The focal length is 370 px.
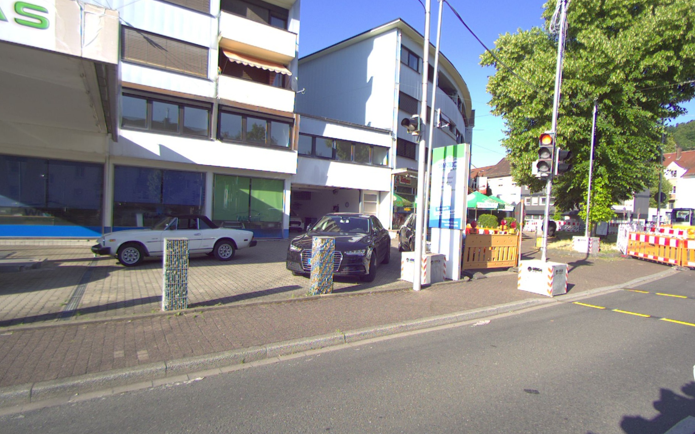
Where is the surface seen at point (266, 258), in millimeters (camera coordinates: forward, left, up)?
(10799, 2335, -1148)

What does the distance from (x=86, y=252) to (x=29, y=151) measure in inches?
202

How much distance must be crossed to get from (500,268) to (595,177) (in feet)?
30.6

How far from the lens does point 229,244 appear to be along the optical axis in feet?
35.1

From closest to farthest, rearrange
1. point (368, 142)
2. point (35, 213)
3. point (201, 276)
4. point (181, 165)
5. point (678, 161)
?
point (201, 276) → point (35, 213) → point (181, 165) → point (368, 142) → point (678, 161)

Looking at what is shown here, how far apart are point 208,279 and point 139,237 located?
3.30 meters

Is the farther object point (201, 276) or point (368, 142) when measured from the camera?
point (368, 142)

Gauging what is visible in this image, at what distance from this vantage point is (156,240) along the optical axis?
9599 millimetres

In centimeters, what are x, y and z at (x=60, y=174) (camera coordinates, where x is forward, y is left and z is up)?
(1373, 1050, 148)

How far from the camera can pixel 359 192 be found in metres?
21.2

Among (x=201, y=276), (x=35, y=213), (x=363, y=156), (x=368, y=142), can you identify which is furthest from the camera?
(x=363, y=156)

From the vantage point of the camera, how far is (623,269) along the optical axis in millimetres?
11299

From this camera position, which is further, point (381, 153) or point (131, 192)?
point (381, 153)

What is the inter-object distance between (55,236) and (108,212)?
72.2 inches

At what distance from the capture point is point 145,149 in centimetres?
1445

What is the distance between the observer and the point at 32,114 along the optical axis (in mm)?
11437

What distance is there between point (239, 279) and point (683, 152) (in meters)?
98.3

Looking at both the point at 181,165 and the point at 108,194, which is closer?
the point at 108,194

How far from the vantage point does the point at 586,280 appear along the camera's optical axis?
938cm

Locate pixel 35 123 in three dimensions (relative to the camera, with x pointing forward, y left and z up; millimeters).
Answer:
(12724, 10564, 3039)

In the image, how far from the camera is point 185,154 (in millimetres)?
15218

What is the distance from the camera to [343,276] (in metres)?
8.23

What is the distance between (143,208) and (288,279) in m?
10.5
